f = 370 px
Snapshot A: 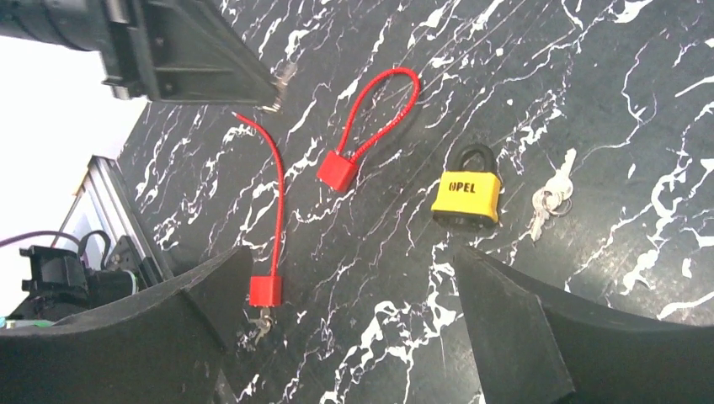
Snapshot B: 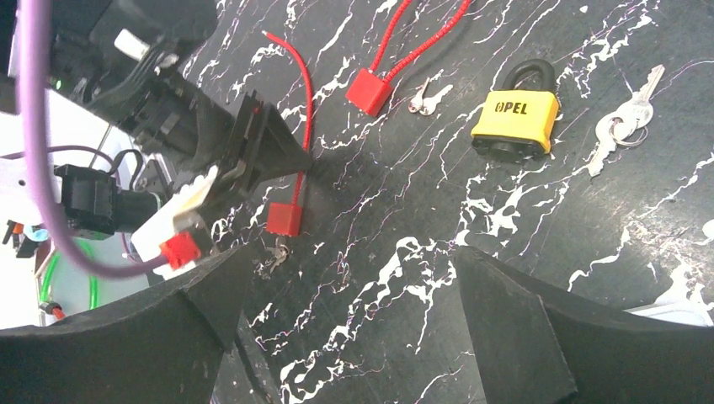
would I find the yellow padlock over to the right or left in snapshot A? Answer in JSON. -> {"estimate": "right"}
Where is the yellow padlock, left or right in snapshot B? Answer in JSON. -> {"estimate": "right"}
